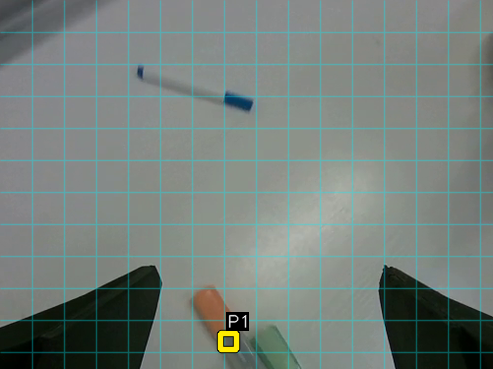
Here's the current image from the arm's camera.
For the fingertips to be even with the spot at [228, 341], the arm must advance 6.5 cm.
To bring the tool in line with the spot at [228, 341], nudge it left.
